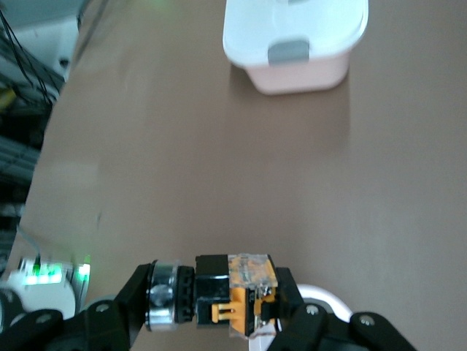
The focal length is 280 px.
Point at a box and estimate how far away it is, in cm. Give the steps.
Pixel: (292, 45)
Edge pixels: (223, 47), (353, 47)
Apparent span = 353 - 223 = 130 px
Real span ≈ 21.4 cm
Depth = focal length × real span / apparent span = 280 × 21.4 / 130 = 46.1 cm
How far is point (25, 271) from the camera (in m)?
0.633
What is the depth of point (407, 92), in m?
0.524
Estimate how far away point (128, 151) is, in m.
0.690
